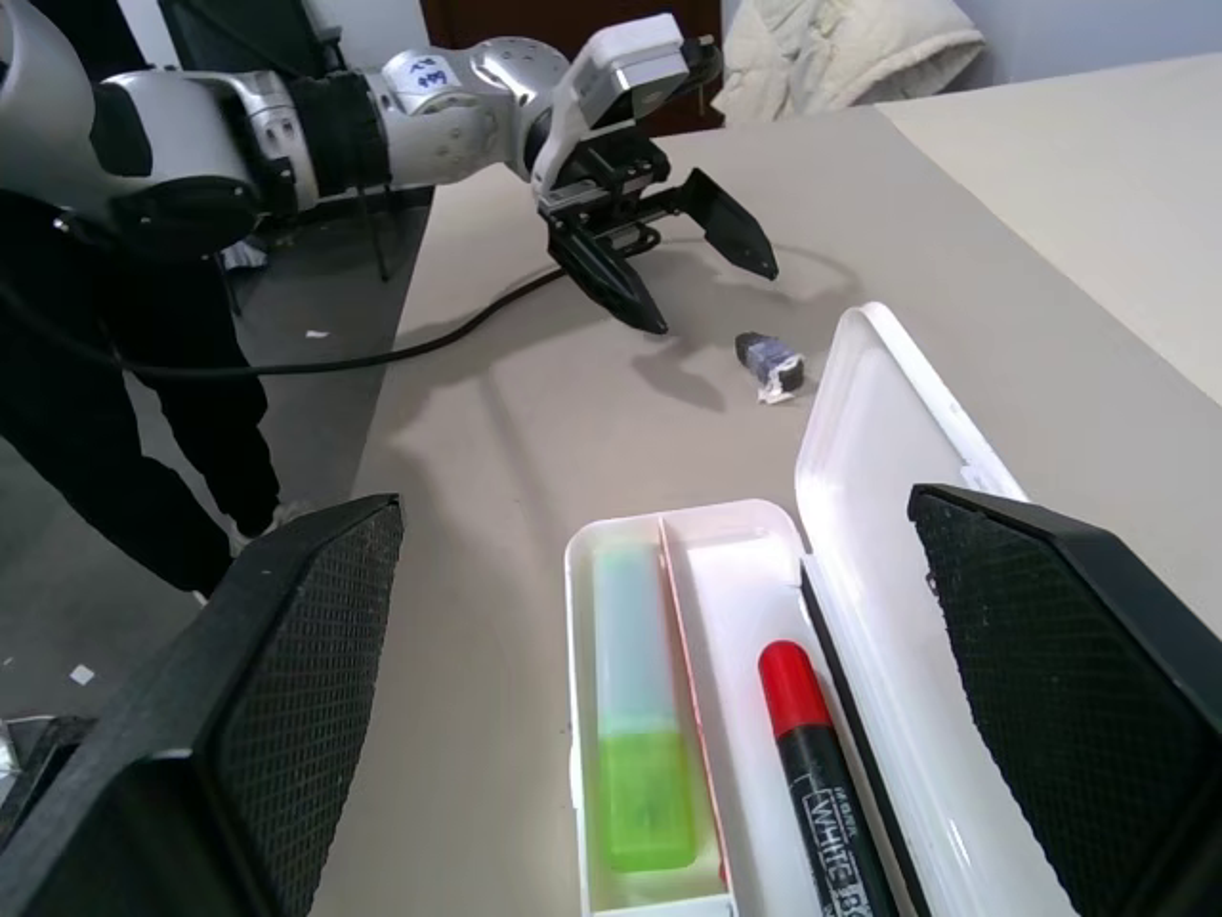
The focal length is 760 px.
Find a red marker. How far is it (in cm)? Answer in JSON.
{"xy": [846, 868], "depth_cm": 20.4}
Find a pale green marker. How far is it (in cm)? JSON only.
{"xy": [646, 830], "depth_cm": 21.5}
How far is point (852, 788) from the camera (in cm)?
22.2
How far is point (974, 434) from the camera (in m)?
0.183
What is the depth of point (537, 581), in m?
0.315
